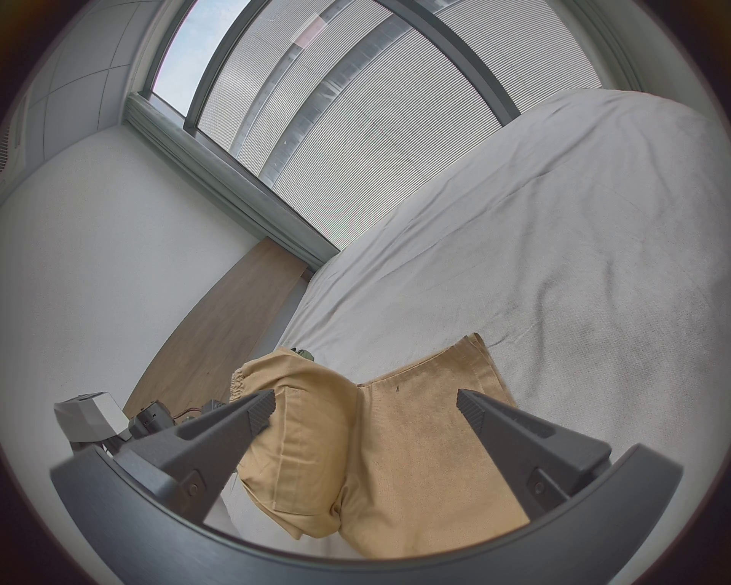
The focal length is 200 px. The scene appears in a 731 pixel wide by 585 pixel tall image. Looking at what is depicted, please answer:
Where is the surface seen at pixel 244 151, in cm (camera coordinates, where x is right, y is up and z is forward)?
(-86.4, 101.3, 108.4)

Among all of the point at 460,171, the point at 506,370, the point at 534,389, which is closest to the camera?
the point at 534,389

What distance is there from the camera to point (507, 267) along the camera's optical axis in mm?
260

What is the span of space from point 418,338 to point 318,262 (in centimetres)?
124.0

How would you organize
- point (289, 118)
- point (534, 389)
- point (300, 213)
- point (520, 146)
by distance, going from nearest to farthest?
point (534, 389)
point (520, 146)
point (289, 118)
point (300, 213)

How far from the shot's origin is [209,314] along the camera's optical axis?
86.2cm

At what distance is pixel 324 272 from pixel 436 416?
1.119 meters

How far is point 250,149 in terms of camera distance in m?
1.077

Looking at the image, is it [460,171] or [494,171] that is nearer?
[494,171]

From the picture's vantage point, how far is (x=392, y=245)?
0.677 meters

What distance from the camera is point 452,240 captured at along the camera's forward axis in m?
0.417

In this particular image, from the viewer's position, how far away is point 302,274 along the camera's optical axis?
1405mm

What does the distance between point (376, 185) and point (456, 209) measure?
0.770 meters

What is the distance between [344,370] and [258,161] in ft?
4.860

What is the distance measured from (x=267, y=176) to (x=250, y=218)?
0.321 metres

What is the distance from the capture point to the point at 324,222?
1.332 meters

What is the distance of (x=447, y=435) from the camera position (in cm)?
18.4

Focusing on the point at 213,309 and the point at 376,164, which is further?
the point at 376,164

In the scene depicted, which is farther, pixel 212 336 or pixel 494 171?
pixel 212 336

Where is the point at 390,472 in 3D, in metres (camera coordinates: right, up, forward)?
(0.031, -0.214, 0.183)

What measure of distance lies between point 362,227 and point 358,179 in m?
0.312

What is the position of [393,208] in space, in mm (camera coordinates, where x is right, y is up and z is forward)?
(179, 532, 1179)

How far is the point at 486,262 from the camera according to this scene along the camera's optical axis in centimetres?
30.1
